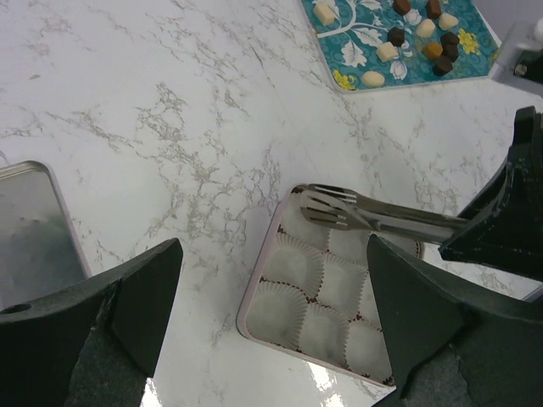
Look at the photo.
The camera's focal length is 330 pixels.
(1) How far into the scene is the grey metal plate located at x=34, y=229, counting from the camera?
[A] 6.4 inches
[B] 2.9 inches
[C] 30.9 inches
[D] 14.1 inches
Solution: [D] 14.1 inches
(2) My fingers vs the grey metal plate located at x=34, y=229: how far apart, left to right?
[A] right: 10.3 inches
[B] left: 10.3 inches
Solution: [B] left: 10.3 inches
